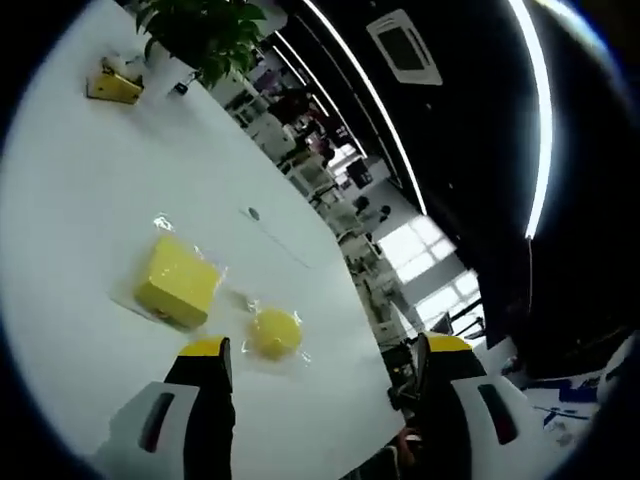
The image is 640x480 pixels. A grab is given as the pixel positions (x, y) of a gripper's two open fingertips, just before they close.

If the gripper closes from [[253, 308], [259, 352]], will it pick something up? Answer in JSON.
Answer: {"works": true}

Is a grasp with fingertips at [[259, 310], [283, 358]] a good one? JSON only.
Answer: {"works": true}

